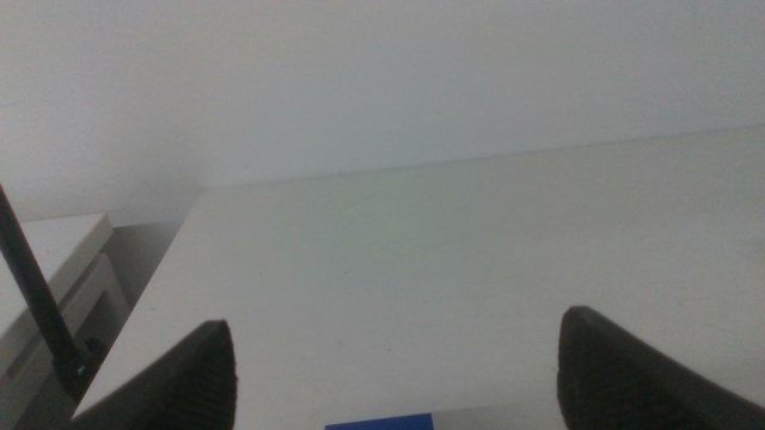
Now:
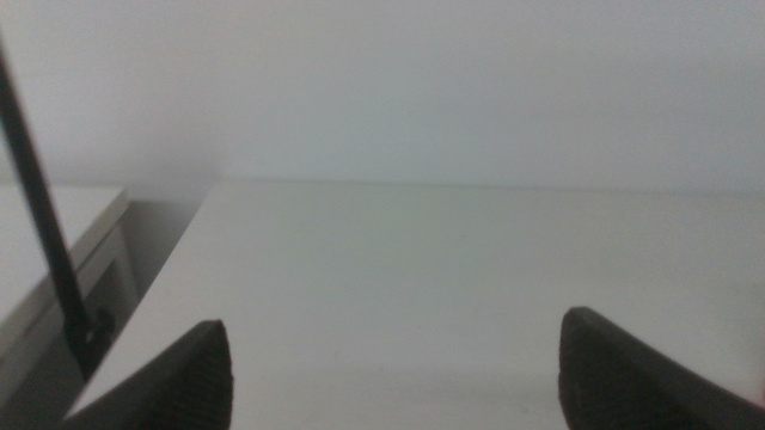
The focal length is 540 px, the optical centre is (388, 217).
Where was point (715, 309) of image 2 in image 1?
[745, 239]
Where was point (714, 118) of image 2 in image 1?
[708, 46]
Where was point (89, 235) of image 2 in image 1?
[69, 265]
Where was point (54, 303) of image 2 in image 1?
[39, 342]
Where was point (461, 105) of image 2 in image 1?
[441, 73]
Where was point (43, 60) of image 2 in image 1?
[1, 93]
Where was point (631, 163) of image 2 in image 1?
[629, 107]
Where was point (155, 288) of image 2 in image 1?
[141, 306]
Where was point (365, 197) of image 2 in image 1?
[355, 186]
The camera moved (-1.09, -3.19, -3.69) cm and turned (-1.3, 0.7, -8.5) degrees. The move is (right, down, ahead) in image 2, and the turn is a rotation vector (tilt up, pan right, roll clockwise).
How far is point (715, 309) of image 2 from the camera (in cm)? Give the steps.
Match in image 1: (745, 239)
Lens distortion: small
Corrected for the turn = (745, 239) rotated by (1.3, -0.7, 8.5) degrees = (729, 278)
Disparity in y = 278 - 309 = -31 px
Pixels from centre = 278 - 217 = 61 px
Depth = (focal length * move down - pixels from centre * move ahead) / disparity = (540 * (-3.19) - 61 * (-3.69)) / (-31) = (-1722.6 - (-225.09)) / (-31) = -1497.51 / (-31) = 48.3 cm
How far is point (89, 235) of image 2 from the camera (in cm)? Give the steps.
Match in image 1: (69, 265)
Lens distortion: small
Corrected for the turn = (69, 265) rotated by (1.3, -0.7, 8.5) degrees = (58, 205)
Disparity in x = 58 - 89 = -31 px
Pixels from centre = 58 - 388 = -330 px
Depth = (focal length * move right - pixels from centre * move ahead) / disparity = (540 * (-1.09) - (-330) * (-3.69)) / (-31) = (-588.6 - 1217.7) / (-31) = -1806.3 / (-31) = 58.3 cm
